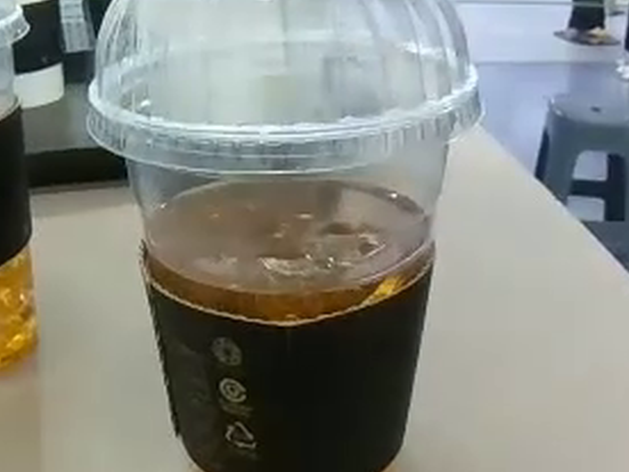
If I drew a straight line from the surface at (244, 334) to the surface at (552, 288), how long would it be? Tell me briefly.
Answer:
I get 25.4 centimetres.
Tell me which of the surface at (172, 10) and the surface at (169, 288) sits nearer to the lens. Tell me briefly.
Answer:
Pretty sure it's the surface at (172, 10).
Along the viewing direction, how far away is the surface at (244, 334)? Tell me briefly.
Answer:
Maybe 18.1 centimetres.
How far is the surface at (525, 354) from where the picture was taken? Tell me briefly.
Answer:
Looks like 34.7 centimetres.
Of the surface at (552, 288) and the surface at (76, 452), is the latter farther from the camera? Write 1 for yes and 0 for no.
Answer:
0
